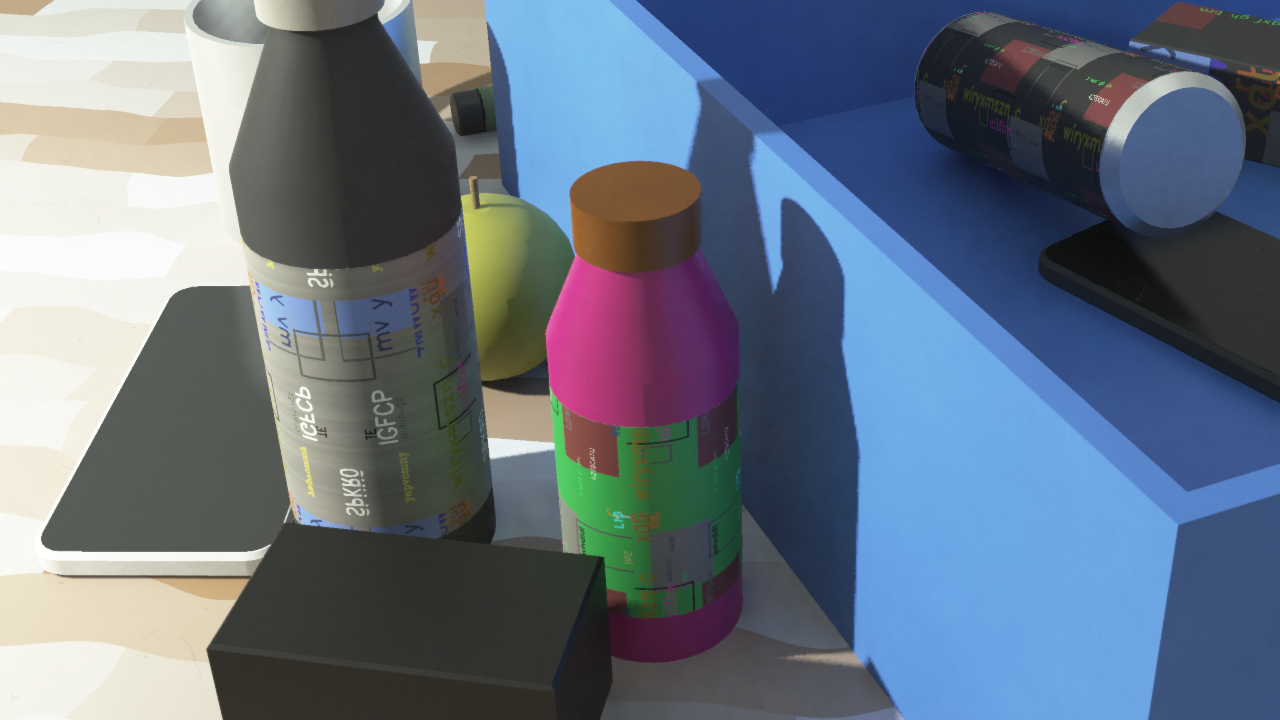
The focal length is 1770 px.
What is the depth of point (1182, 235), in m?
0.60
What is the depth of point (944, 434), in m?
0.37
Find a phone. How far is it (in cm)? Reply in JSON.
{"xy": [179, 455], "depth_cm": 52.0}
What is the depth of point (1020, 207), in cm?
63.8
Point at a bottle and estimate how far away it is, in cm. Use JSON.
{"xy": [649, 412], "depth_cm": 40.7}
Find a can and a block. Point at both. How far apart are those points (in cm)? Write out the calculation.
Can: pixel (1083, 121), depth ≈ 55.8 cm
Block: pixel (413, 631), depth ≈ 40.0 cm
Difference across the image ≈ 23.5 cm
Depth difference = 55.8 - 40.0 = 15.8 cm
Total distance = √(difference across the image² + depth difference²) = √(23.5² + 15.8²) = 28.3 cm
